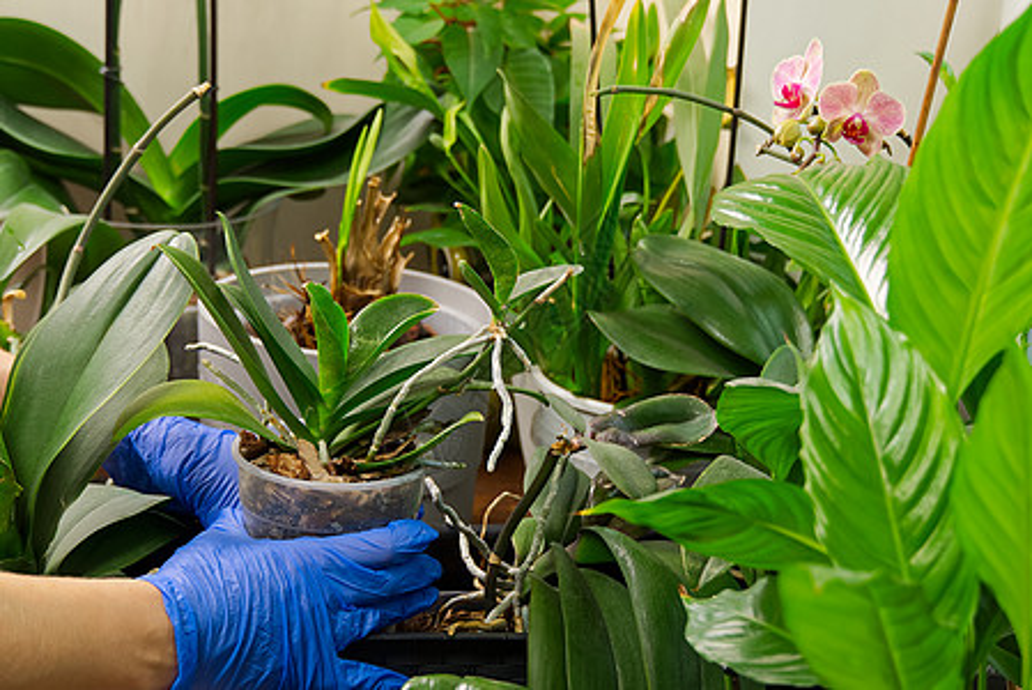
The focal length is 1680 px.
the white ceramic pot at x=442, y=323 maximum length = 25.2 cm
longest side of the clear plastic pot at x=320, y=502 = 10.8 cm
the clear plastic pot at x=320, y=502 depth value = 100.4 cm
